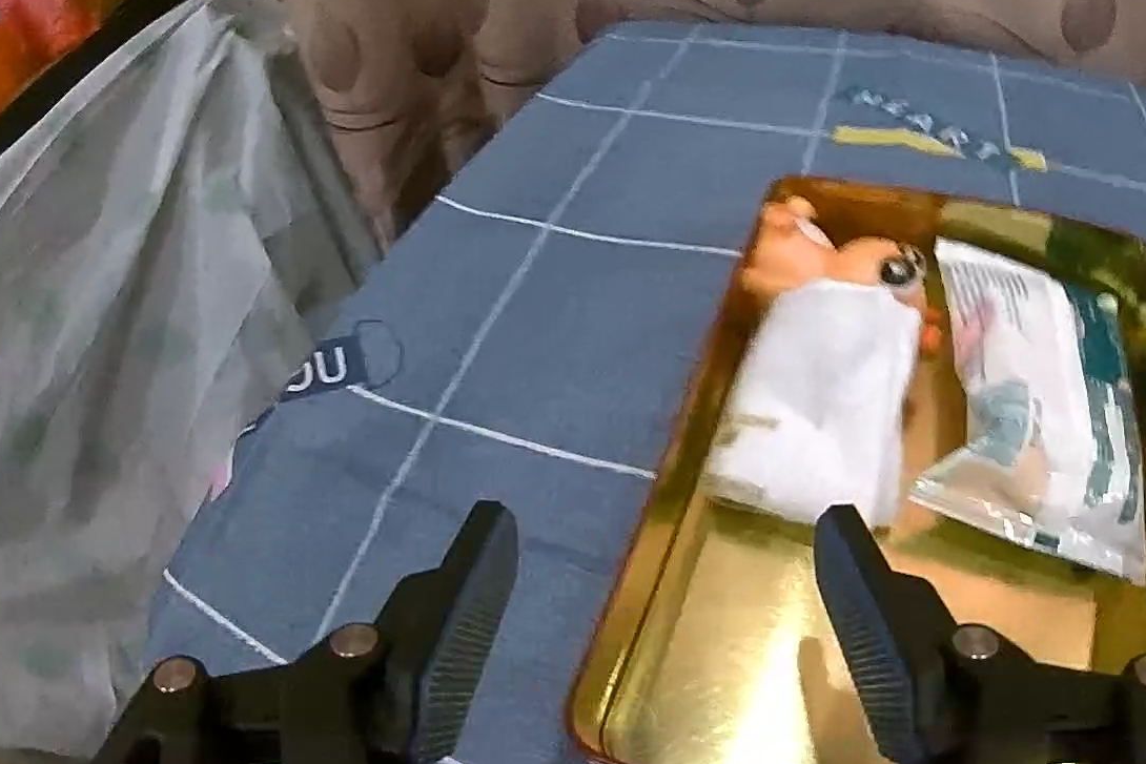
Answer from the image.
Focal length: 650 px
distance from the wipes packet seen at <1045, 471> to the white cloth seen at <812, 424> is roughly 3 in
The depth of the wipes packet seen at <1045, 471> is 7 in.
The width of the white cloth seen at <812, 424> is 2 in.
